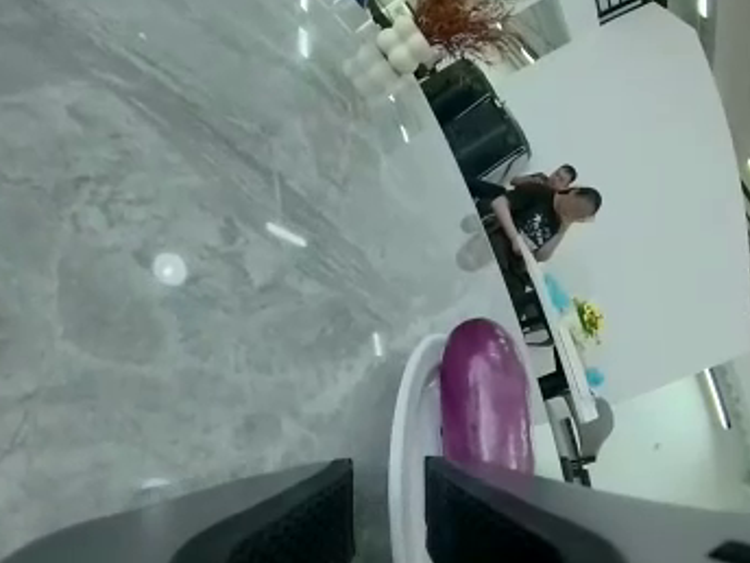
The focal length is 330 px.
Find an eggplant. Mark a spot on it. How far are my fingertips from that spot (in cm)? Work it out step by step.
Where the fingertips would meet: pixel (413, 453), depth ≈ 11.0 cm
Eggplant: pixel (485, 393), depth ≈ 15.7 cm
Forward = object depth − fingertip depth = 15.7 − 11.0 = 4.7 cm
Right of the fingertips ≈ 3.9 cm
Down from the fingertips ≈ -0.8 cm
Straight-line distance = √(forward² + right² + down²) = √(4.7² + 3.9² + (-0.8)²) = 6.2 cm
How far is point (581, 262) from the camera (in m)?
2.75
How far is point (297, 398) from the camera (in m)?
0.12
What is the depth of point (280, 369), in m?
0.11
